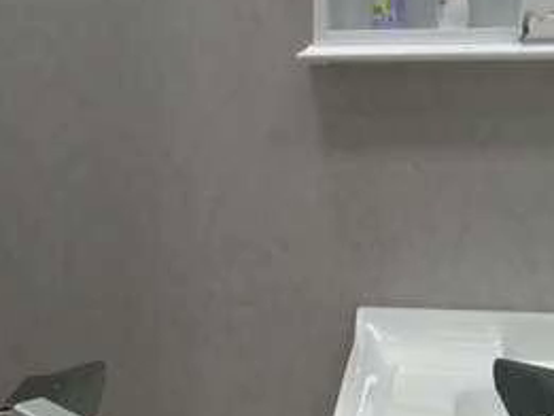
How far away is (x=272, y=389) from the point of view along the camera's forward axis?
1.321m

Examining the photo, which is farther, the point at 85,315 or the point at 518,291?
the point at 85,315

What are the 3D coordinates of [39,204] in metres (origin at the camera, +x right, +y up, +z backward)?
(-0.386, 0.005, -1.351)

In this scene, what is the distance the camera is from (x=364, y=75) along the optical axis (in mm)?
1233

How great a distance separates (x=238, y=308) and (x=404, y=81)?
16.97 inches

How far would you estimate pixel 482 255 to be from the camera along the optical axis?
4.062 ft

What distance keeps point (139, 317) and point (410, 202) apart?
0.468m

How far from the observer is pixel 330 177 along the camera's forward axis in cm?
126.2

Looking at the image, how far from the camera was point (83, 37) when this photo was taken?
1.301 meters

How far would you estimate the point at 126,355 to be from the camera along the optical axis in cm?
135.7

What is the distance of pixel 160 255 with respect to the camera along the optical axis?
1325 millimetres

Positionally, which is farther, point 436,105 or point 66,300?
point 66,300

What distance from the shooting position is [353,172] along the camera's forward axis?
125.4 cm

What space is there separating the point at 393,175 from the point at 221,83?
0.294m

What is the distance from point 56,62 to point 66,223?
0.849 feet

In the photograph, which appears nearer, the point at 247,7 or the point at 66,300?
the point at 247,7

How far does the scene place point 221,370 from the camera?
1.332m

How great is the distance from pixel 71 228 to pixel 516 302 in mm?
701

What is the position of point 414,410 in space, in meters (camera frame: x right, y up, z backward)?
(0.171, -0.251, -1.045)

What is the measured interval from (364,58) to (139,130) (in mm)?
390

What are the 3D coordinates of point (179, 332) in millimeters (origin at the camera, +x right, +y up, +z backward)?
(-155, -197, -1336)
